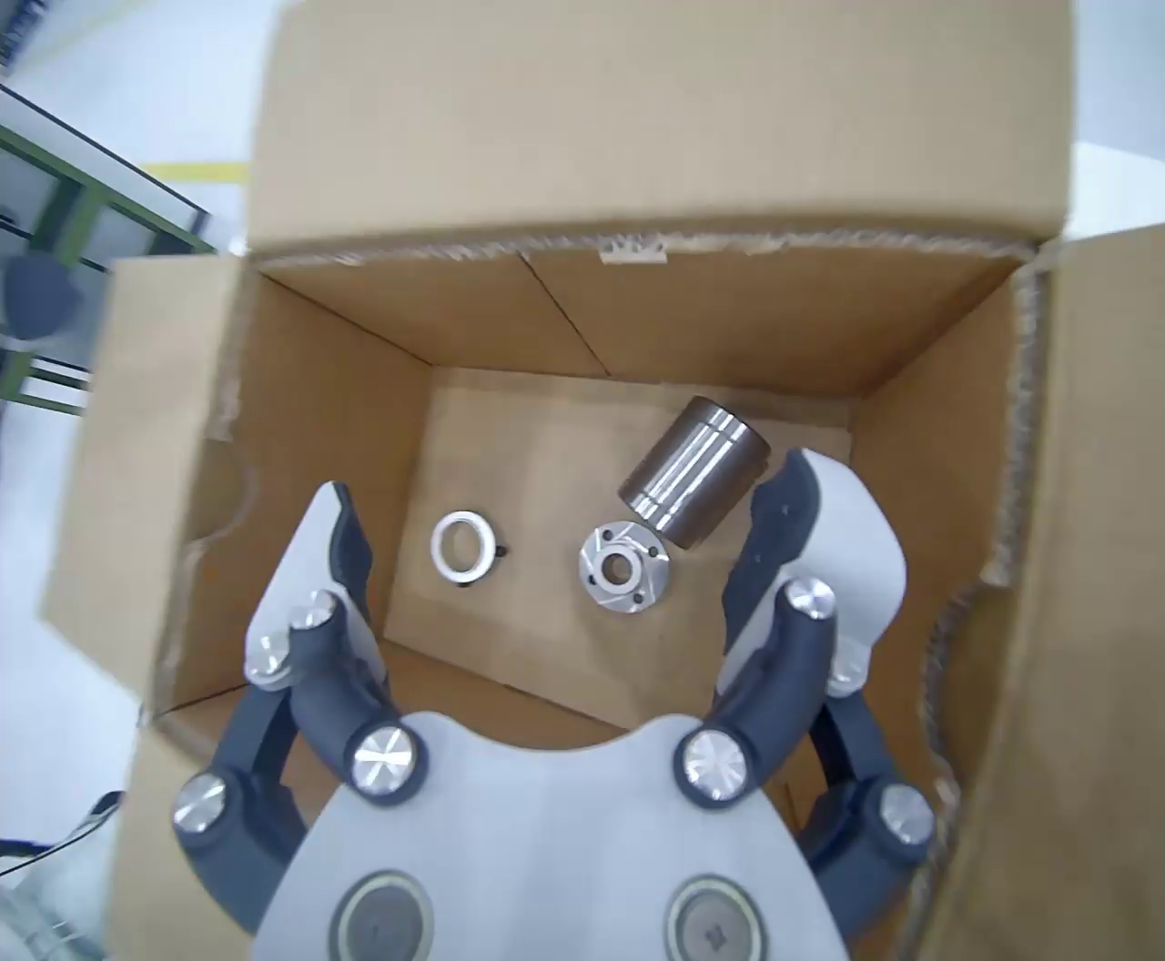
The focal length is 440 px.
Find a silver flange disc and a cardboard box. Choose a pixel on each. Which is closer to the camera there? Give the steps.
Silver flange disc: pixel (624, 561), depth ≈ 27.3 cm
Cardboard box: pixel (847, 188), depth ≈ 10.8 cm
Compare the depths: 10.8 < 27.3
Closer to the camera: cardboard box
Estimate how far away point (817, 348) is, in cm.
18.5
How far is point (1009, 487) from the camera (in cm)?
9.9
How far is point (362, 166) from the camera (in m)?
0.17
